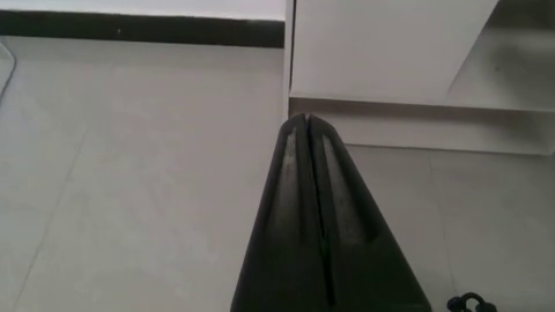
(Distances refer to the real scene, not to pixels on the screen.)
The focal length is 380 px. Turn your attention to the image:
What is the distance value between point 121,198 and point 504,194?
0.724 metres

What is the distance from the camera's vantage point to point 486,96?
651 mm

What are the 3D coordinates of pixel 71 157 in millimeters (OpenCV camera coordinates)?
(-406, 3, 734)

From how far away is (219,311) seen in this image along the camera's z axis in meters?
0.600

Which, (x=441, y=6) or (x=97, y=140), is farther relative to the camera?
(x=97, y=140)

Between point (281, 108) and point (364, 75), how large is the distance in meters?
0.259

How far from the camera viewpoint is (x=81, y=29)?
34.41 inches

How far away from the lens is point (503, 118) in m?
0.778

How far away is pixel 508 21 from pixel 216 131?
61.8 centimetres

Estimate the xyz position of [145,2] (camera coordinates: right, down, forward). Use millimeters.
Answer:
(-295, -339, 821)

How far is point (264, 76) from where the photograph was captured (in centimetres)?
86.2

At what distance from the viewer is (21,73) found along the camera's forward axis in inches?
33.10

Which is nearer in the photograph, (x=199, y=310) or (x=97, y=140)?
(x=199, y=310)

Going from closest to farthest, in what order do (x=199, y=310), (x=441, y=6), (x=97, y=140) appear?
(x=441, y=6), (x=199, y=310), (x=97, y=140)

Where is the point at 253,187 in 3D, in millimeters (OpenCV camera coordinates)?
(-47, 60, 713)

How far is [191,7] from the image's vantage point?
828mm

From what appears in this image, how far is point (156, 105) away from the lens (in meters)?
0.806

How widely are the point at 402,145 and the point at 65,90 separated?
0.731 m

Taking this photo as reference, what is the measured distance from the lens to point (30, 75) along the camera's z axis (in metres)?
0.837

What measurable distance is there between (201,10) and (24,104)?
1.414 feet

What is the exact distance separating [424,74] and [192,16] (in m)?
0.528

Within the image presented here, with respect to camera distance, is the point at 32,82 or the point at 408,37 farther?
the point at 32,82

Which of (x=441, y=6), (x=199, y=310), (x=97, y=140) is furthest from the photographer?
(x=97, y=140)
